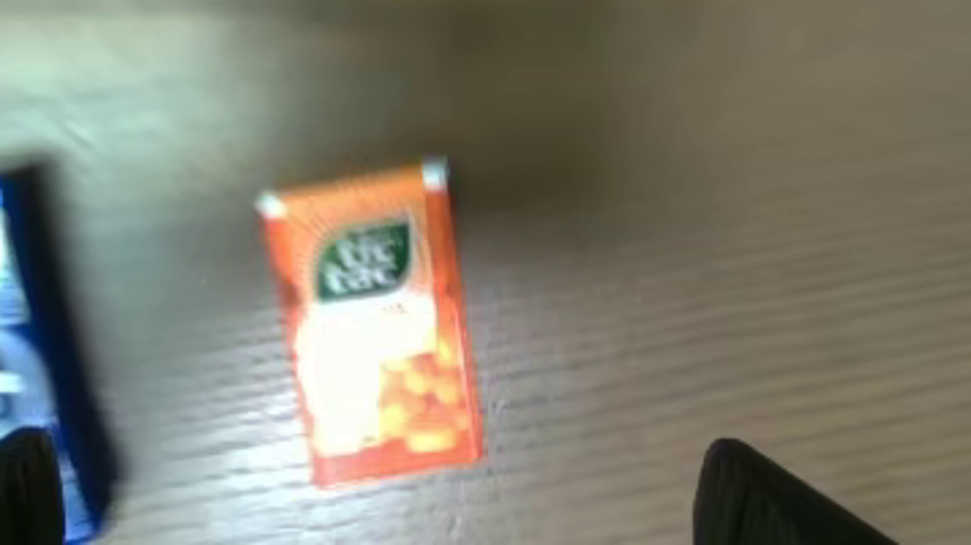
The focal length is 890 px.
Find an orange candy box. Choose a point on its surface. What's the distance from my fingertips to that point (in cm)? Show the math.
Where the fingertips would meet: pixel (362, 493), depth ~ 9.6 cm
Orange candy box: pixel (364, 257), depth ~ 18.9 cm
Ahead = object depth - fingertip depth = 18.9 - 9.6 = 9.3 cm
Right of the fingertips ~ 0.1 cm
Down from the fingertips ~ -1.6 cm
Distance = sqrt(ahead**2 + right**2 + down**2) = sqrt(9.3**2 + 0.1**2 + (-1.6)**2) = 9.4 cm
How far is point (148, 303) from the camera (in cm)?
20.2
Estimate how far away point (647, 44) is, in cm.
20.8
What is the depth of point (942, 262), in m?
0.220
